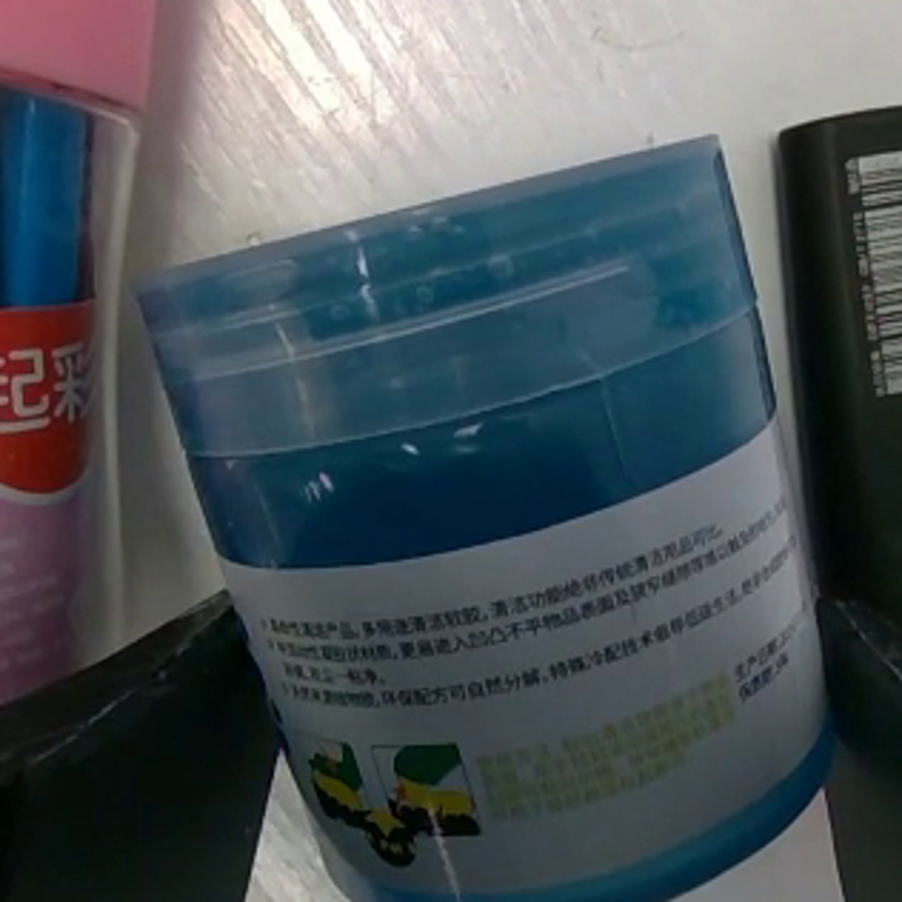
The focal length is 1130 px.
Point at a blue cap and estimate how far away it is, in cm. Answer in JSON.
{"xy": [509, 295], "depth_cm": 9.5}
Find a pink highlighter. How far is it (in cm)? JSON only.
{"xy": [874, 255], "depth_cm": 15.1}
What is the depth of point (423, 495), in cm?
9.6
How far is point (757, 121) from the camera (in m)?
0.156
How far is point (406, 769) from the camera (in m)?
0.105
